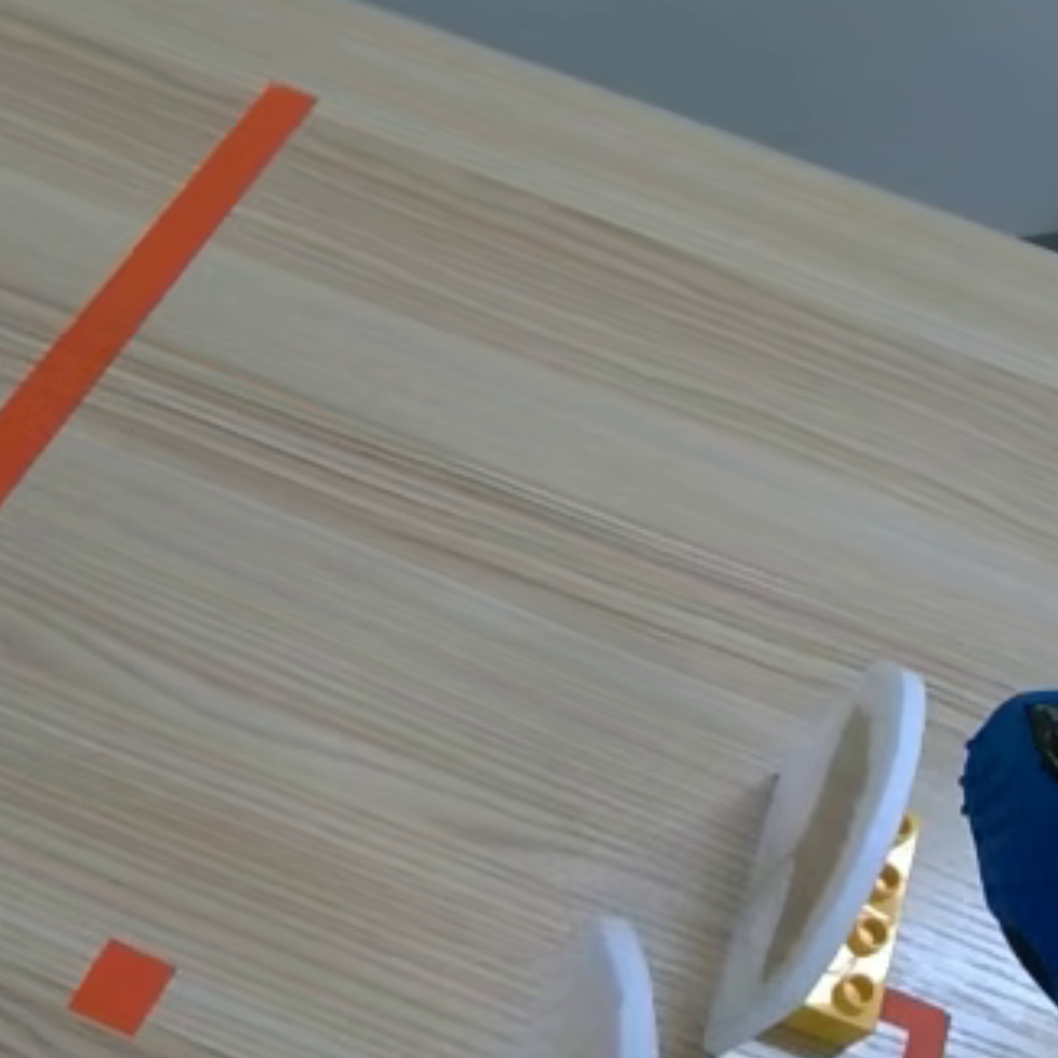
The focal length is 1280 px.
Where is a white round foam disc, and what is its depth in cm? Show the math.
Pixel: (842, 796)
Edges: (762, 1029), (884, 663)
Span in the image = √((884 − 762)² + (1029 − 663)²) = 386 px
Actual span ≈ 9.1 cm
Distance from the camera = focal length × actual span ÷ span in the image = 1280 × 9.1 ÷ 386 = 30.2 cm
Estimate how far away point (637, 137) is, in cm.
49.9
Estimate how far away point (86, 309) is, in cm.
42.3
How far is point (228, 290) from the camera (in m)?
0.434
